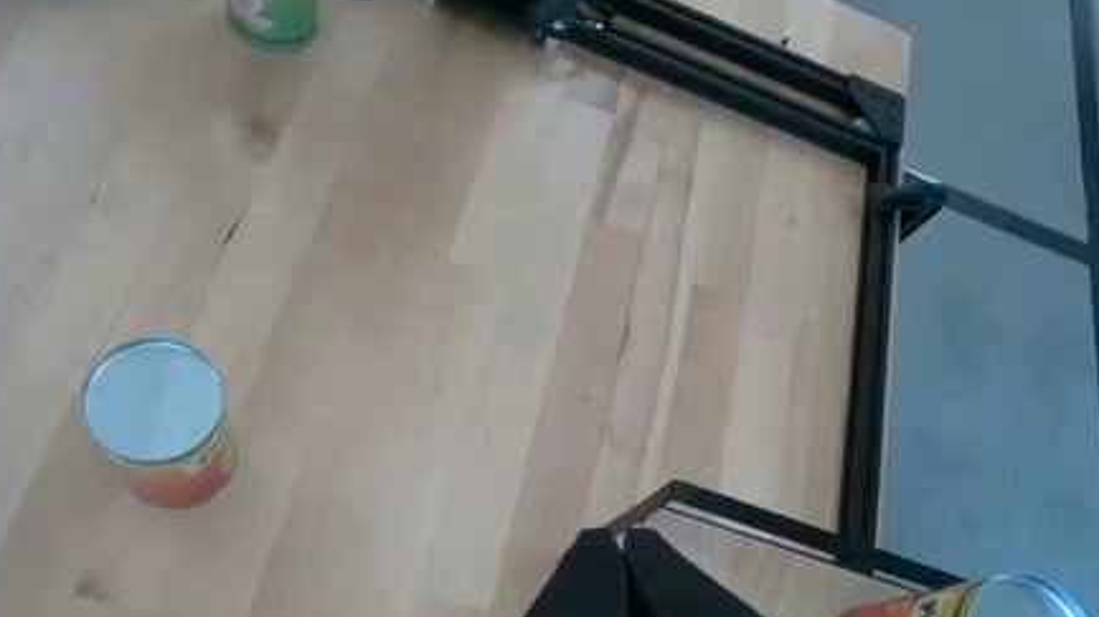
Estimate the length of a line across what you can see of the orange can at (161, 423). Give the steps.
True size ≈ 6.3 cm
Edge pixels: (96, 438), (225, 410)
Apparent size = √((225 − 96)² + (438 − 410)²) = 132 px
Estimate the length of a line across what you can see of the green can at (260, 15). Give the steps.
True size ≈ 6.3 cm
Edge pixels: (229, 15), (315, 15)
Apparent size = 315 − 229 = 86 px
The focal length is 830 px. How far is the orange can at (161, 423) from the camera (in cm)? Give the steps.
Depth = focal length × true size ÷ apparent size = 830 × 6.3 ÷ 132 = 39.6 cm
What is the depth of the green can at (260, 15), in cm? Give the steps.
Depth = focal length × true size ÷ apparent size = 830 × 6.3 ÷ 86 = 60.8 cm
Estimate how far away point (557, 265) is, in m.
0.628
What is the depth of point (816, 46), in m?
0.785
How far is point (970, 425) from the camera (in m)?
1.768
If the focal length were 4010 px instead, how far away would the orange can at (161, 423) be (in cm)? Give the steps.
Depth = focal length × true size ÷ apparent size = 4010 × 6.3 ÷ 132 = 191.4 cm
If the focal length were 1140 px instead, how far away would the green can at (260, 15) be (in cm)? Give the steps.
Depth = focal length × true size ÷ apparent size = 1140 × 6.3 ÷ 86 = 83.5 cm
